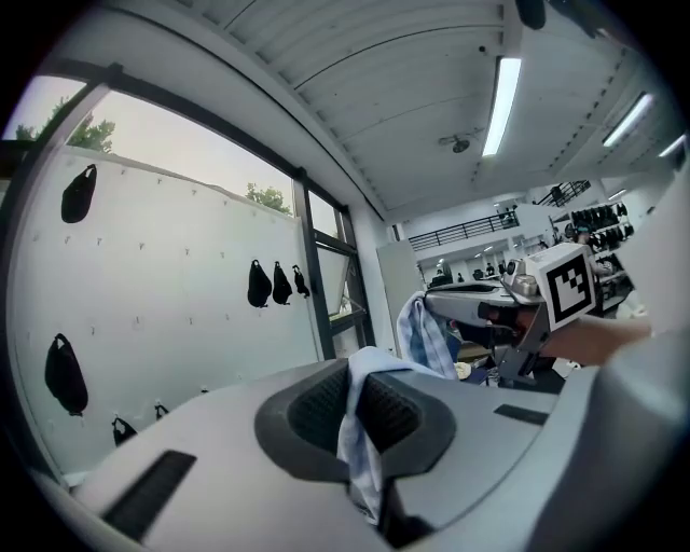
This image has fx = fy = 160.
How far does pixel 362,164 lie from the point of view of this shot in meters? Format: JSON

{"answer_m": 1.79}

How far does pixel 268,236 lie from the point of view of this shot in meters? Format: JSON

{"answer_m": 1.02}

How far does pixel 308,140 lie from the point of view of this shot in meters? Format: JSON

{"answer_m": 1.10}

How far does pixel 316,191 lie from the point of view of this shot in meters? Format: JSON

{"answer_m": 1.67}

